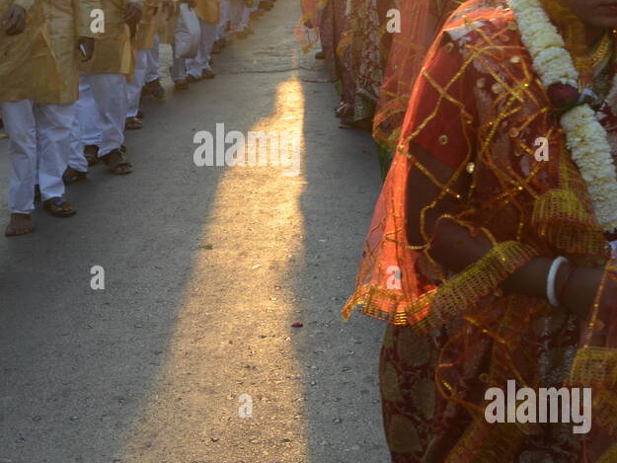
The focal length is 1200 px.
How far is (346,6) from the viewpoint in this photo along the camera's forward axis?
10829 millimetres

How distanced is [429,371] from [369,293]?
224 millimetres

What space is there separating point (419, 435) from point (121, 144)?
6587 millimetres

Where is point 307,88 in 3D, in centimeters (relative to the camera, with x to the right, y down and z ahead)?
(-1, -151, 1258)

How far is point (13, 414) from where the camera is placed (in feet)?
15.3

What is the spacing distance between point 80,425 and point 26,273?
2036 millimetres

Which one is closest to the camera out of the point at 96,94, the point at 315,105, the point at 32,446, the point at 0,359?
the point at 32,446

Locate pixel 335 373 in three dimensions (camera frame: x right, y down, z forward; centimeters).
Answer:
(11, 60, 509)

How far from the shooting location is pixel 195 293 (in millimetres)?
6139

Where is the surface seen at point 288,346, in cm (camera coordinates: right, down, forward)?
(-9, 52, 542)

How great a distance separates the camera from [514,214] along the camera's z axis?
7.96 ft

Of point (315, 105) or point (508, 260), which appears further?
point (315, 105)

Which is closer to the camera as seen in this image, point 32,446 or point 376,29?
point 32,446

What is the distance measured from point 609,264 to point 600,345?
0.14 m

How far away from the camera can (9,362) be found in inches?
205

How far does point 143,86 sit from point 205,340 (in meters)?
6.79

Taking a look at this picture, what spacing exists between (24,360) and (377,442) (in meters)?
1.71

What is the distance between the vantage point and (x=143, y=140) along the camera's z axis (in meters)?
9.97

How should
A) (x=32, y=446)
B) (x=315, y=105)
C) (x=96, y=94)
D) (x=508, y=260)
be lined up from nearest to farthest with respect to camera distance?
1. (x=508, y=260)
2. (x=32, y=446)
3. (x=96, y=94)
4. (x=315, y=105)

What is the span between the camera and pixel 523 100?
2.40 metres

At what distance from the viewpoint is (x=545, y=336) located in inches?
97.4

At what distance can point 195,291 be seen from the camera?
617 centimetres

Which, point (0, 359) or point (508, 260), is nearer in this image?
point (508, 260)
